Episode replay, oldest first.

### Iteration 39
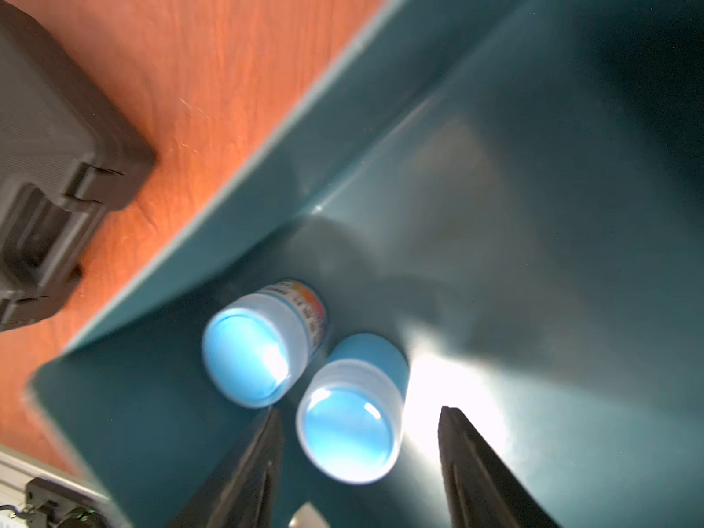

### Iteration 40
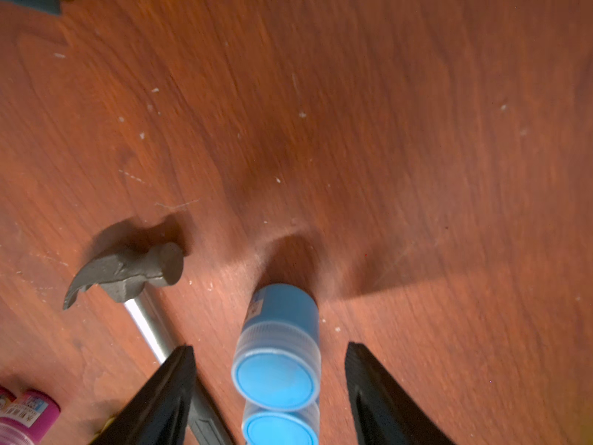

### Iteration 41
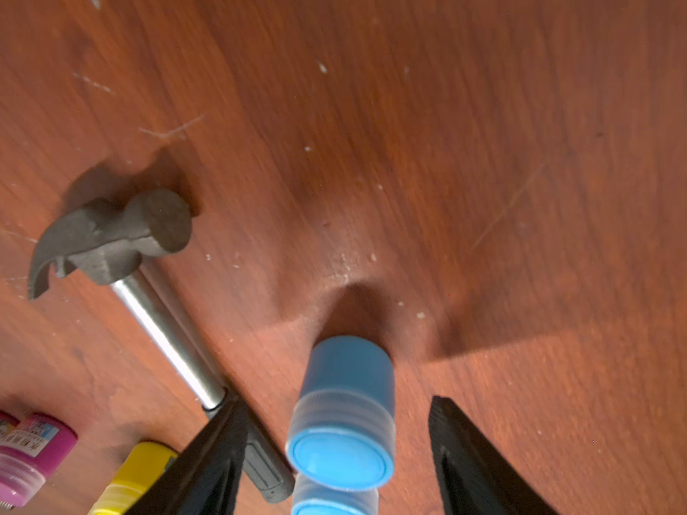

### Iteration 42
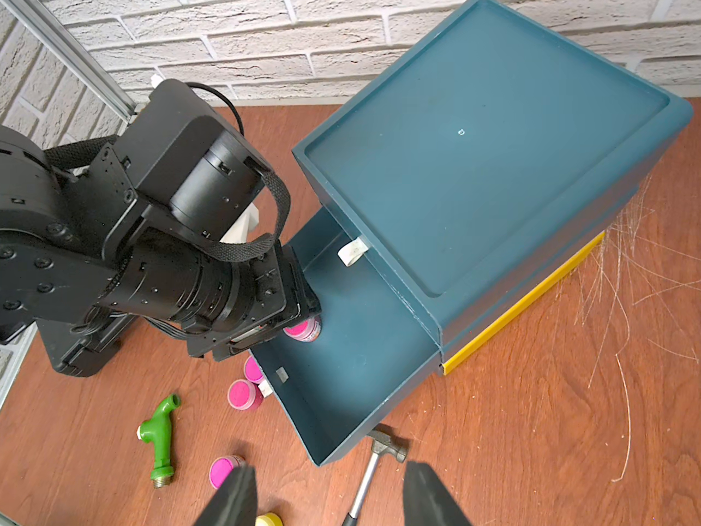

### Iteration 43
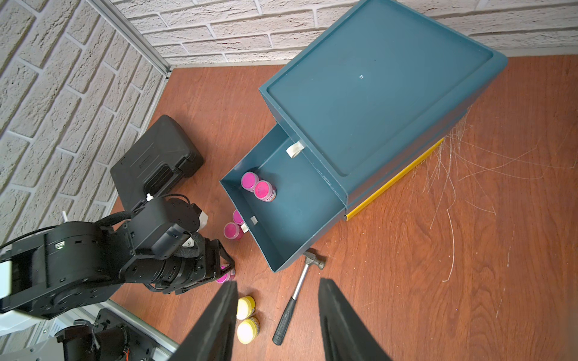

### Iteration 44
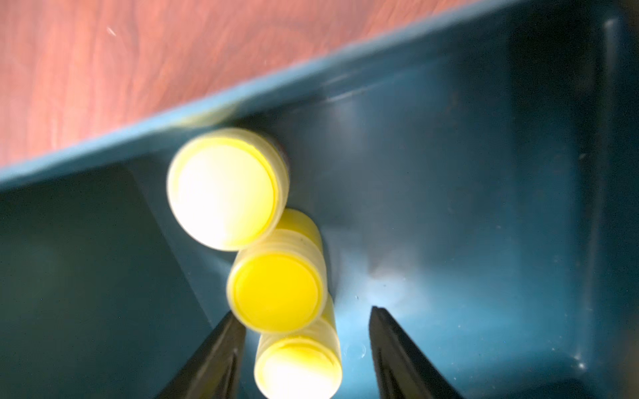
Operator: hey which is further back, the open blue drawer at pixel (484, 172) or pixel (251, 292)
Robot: The open blue drawer at pixel (484, 172).
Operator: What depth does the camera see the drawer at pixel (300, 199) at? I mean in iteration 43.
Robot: 39.3 cm.
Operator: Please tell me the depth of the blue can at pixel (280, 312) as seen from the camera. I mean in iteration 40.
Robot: 9.6 cm.
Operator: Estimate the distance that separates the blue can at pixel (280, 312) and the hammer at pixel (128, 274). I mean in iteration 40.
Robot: 6.3 cm.
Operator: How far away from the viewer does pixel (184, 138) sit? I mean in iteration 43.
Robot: 55.5 cm.
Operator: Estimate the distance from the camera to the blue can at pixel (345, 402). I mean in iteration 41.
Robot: 8.3 cm.
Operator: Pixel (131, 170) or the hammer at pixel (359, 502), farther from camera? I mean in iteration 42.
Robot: The hammer at pixel (359, 502).
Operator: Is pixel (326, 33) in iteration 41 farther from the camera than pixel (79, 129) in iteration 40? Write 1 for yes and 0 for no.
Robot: 0
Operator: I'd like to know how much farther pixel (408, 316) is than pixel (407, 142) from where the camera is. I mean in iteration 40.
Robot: 3.0 cm.
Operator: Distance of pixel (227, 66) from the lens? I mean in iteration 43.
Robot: 64.3 cm.
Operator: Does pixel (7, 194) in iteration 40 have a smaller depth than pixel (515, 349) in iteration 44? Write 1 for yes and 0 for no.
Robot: 1
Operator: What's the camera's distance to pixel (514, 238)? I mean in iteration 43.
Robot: 31.7 cm.
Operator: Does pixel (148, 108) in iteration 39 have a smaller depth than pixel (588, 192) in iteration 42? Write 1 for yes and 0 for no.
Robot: 0
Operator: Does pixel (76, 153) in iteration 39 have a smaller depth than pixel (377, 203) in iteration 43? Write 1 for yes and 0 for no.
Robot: 1
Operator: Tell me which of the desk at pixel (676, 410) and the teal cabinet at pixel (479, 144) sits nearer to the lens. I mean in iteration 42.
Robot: The teal cabinet.
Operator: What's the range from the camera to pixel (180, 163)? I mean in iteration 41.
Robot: 7.9 cm.
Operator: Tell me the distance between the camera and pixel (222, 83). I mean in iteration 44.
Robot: 8.5 cm.
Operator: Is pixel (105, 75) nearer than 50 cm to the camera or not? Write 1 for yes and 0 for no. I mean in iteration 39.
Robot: 1
